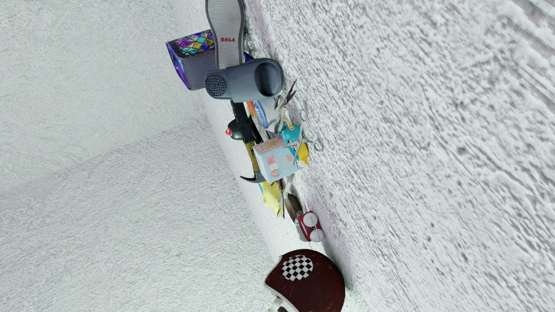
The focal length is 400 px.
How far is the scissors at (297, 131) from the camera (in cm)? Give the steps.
Opposite edges: (283, 103), (308, 164)
True size across the view ~ 14.4 cm
Size in the image = sqrt((308 - 283)**2 + (164 - 103)**2) = 66 px
Depth = focal length * true size / size in the image = 400 * 14.4 / 66 = 87.3 cm
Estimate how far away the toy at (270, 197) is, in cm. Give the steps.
Opposite edges: (268, 182), (278, 217)
True size across the view ~ 13.4 cm
Size in the image = sqrt((278 - 268)**2 + (217 - 182)**2) = 36 px
Depth = focal length * true size / size in the image = 400 * 13.4 / 36 = 148.9 cm
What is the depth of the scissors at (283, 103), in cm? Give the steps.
Opposite edges: (296, 79), (275, 134)
True size across the view ~ 13.2 cm
Size in the image = sqrt((296 - 275)**2 + (134 - 79)**2) = 59 px
Depth = focal length * true size / size in the image = 400 * 13.2 / 59 = 89.5 cm
